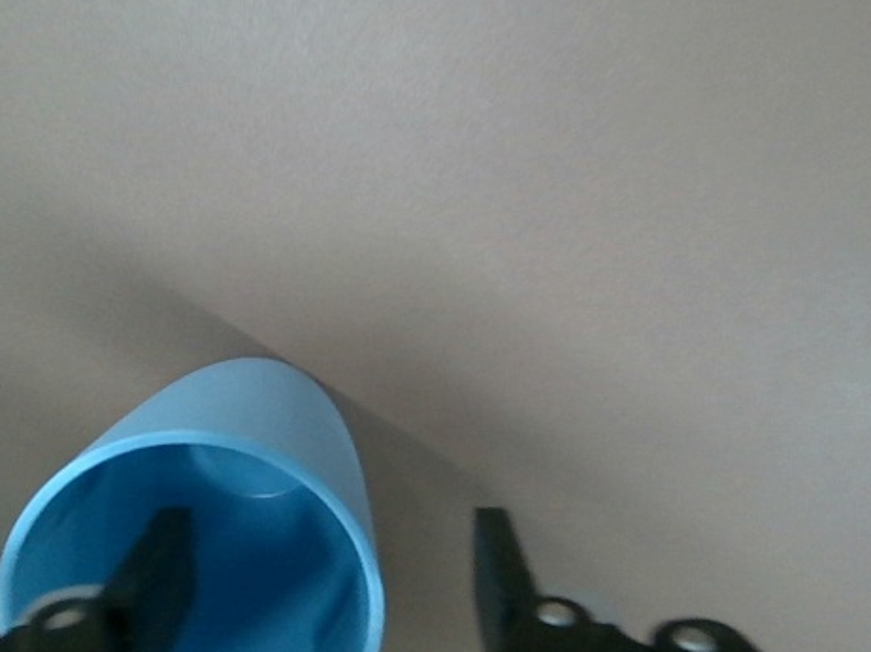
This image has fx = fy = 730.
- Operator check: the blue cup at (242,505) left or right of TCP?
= left
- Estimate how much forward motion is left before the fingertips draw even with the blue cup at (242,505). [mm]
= 62
